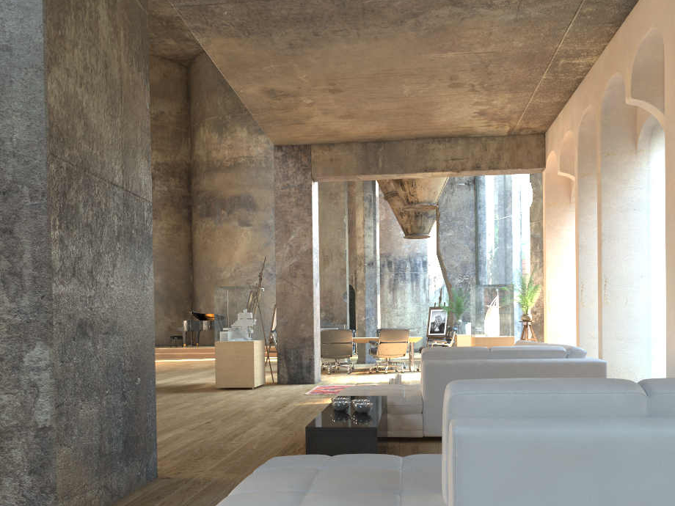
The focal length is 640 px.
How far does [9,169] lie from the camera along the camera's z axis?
9.26 ft

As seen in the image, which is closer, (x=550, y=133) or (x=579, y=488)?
(x=579, y=488)

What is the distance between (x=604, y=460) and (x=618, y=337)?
609 cm

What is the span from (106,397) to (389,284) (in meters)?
20.7

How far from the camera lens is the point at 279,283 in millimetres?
10463

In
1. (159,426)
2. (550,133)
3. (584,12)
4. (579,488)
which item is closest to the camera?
(579,488)

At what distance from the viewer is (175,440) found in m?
5.02

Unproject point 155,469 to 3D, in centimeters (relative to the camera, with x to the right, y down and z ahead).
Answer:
(-108, 128, 369)

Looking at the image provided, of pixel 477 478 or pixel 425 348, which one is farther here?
pixel 425 348

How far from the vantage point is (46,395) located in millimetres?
2693

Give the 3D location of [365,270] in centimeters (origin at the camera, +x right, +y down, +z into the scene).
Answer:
(70, 46, 1643)

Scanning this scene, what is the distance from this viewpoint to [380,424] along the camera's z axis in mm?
3537

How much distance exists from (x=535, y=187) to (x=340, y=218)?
207 inches

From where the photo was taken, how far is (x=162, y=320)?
25.1 m

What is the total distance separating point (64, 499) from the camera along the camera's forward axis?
2.71 m

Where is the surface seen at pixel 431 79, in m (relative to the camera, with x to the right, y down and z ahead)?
(1.13, -2.05, 8.07)

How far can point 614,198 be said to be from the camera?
7268 millimetres

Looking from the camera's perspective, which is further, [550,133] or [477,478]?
[550,133]

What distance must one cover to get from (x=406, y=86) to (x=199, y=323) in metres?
16.2

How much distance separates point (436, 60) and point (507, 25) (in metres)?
0.99

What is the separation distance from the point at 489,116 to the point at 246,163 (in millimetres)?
16381

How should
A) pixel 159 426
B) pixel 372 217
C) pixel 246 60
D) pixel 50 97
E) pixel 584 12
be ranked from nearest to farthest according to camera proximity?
pixel 50 97 < pixel 159 426 < pixel 584 12 < pixel 246 60 < pixel 372 217

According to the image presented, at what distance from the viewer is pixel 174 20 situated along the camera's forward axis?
23.5 meters
